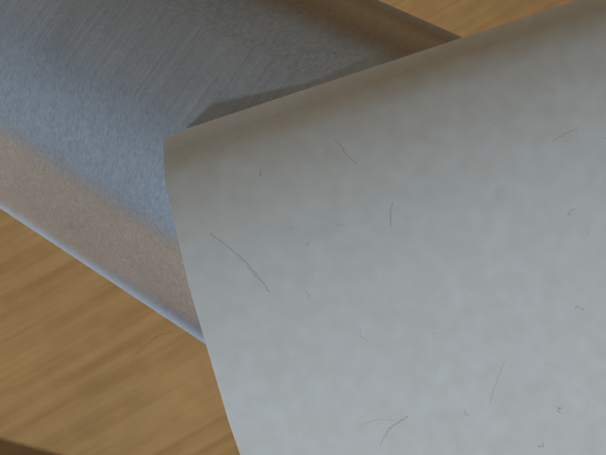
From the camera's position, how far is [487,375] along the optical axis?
0.22 meters

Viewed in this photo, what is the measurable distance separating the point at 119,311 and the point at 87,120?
47.6 centimetres

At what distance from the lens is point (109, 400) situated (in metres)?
0.74

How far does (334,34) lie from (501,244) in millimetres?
61

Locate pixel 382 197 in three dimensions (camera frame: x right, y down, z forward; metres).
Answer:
(0.011, -0.004, 0.225)

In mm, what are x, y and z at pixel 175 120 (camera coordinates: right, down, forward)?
(-21, -18, 266)

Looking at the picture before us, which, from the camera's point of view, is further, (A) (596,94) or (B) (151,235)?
(B) (151,235)

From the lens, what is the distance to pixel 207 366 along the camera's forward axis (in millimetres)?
738

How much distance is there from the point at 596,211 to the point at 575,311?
14 mm

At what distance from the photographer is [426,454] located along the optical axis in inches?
8.65

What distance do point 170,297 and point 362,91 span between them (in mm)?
56

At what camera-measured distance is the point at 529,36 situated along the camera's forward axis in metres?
0.24

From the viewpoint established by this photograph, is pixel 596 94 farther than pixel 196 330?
No

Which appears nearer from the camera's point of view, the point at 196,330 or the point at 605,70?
the point at 605,70

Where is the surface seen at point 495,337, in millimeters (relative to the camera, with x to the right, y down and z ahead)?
(26, 15, 217)

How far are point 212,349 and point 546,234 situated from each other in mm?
48

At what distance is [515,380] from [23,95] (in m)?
0.12

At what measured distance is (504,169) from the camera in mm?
223

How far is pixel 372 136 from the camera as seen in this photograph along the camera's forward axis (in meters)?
0.23

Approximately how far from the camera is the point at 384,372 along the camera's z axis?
21.7 centimetres

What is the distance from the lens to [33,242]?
763 mm
